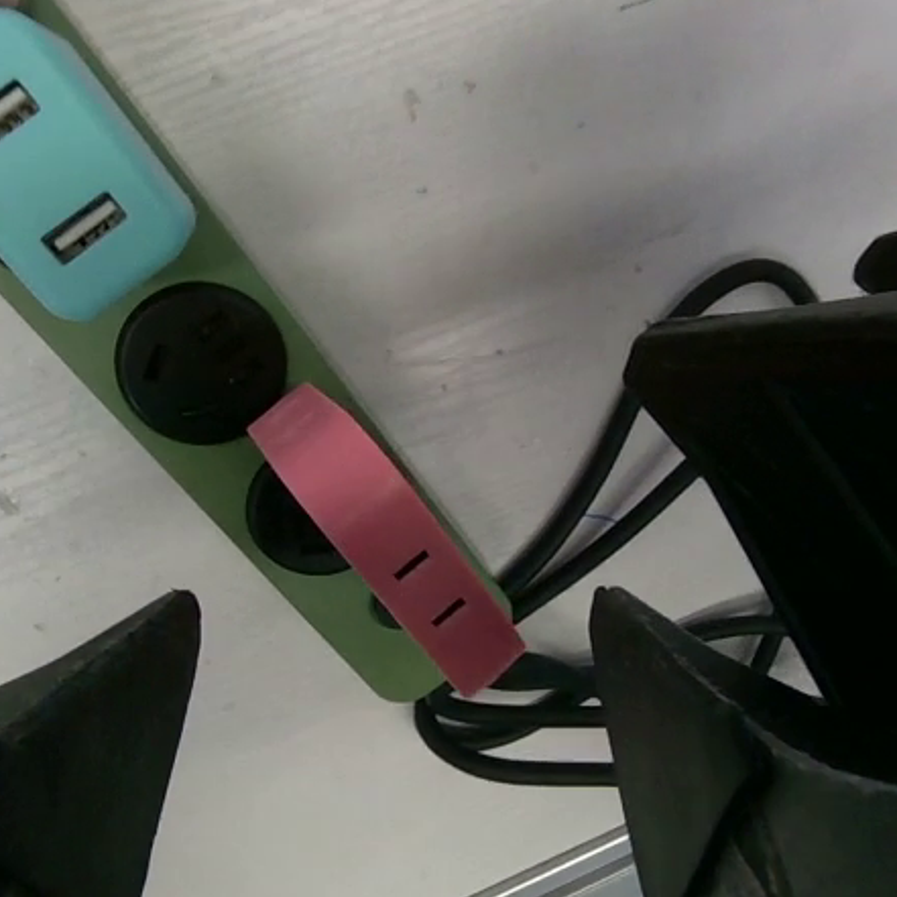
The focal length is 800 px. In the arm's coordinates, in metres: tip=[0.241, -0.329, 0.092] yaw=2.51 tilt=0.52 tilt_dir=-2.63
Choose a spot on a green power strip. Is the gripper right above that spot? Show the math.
Green power strip: at (216, 472)
Going straight down, the gripper lands at: (396, 599)
Error right in the image: about -0.033 m
Error up in the image: about 0.007 m
Image right, in the arm's axes = (cos(yaw), sin(yaw)) = (cos(2.51), sin(2.51)) = (-0.807, 0.590)
Image up, in the arm's axes = (-sin(yaw), cos(yaw)) = (-0.590, -0.807)
Move = error right * image right + error up * image up = -0.033 * (-0.807, 0.590) + 0.007 * (-0.590, -0.807) = (0.023, -0.025) m
New position = tip + move = (0.241, -0.329) + (0.023, -0.025) = (0.264, -0.354) m
Length of the move = sqrt(0.023^2 + (-0.025)^2) = 0.034 m
Lined up (within 0.02 m)? 0.034 >= 0.02, so no
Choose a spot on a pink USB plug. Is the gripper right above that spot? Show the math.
Pink USB plug: at (352, 491)
Going straight down, the gripper lands at: (396, 599)
Error right in the image: about -0.008 m
Error up in the image: about 0.024 m
Image right, in the arm's axes = (cos(yaw), sin(yaw)) = (cos(2.51), sin(2.51)) = (-0.807, 0.590)
Image up, in the arm's axes = (-sin(yaw), cos(yaw)) = (-0.590, -0.807)
Move = error right * image right + error up * image up = -0.008 * (-0.807, 0.590) + 0.024 * (-0.590, -0.807) = (-0.008, -0.024) m
New position = tip + move = (0.241, -0.329) + (-0.008, -0.024) = (0.233, -0.353) m
Length of the move = sqrt((-0.008)^2 + (-0.024)^2) = 0.025 m
Lined up (within 0.02 m)? 0.025 >= 0.02, so no
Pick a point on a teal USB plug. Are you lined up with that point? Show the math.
Teal USB plug: at (1, 114)
Going straight down, the gripper lands at: (396, 599)
Error right in the image: about -0.055 m
Error up in the image: about 0.081 m
Image right, in the arm's axes = (cos(yaw), sin(yaw)) = (cos(2.51), sin(2.51)) = (-0.807, 0.590)
Image up, in the arm's axes = (-sin(yaw), cos(yaw)) = (-0.590, -0.807)
Move = error right * image right + error up * image up = -0.055 * (-0.807, 0.590) + 0.081 * (-0.590, -0.807) = (-0.003, -0.098) m
New position = tip + move = (0.241, -0.329) + (-0.003, -0.098) = (0.238, -0.427) m
Length of the move = sqrt((-0.003)^2 + (-0.098)^2) = 0.098 m
Lined up (within 0.02 m)? 0.098 >= 0.02, so no
